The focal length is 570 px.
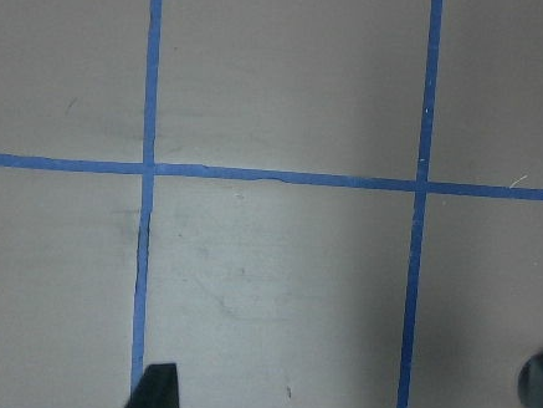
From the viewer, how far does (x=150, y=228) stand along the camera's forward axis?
20.40 inches

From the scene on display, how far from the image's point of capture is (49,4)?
49.7cm

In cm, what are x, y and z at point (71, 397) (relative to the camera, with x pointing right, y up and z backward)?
(-18.0, -17.4, -54.3)

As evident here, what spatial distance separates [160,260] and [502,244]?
303mm

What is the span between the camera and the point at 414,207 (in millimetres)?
501

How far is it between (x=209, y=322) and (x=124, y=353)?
0.267 ft

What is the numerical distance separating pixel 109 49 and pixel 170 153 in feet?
0.341

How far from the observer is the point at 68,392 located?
0.543m

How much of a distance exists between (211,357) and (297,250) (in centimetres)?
12.4

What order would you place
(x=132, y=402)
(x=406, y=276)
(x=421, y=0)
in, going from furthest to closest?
(x=406, y=276) > (x=421, y=0) > (x=132, y=402)

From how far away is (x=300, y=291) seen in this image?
0.518 metres

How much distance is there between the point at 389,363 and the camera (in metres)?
0.521

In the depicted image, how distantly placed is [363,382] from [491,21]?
1.108 ft

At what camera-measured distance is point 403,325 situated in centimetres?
51.6

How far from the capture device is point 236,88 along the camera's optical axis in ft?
1.630

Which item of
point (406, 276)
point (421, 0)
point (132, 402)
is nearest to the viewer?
point (132, 402)

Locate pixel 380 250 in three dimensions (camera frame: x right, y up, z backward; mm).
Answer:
(97, -41, -508)

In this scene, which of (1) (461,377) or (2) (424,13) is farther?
(1) (461,377)

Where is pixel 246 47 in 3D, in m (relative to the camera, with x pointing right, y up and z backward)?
(-0.022, 0.135, -0.492)

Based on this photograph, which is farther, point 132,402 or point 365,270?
point 365,270

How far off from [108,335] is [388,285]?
254 mm

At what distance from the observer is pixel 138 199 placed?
1.691ft

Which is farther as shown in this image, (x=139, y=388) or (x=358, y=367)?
(x=358, y=367)
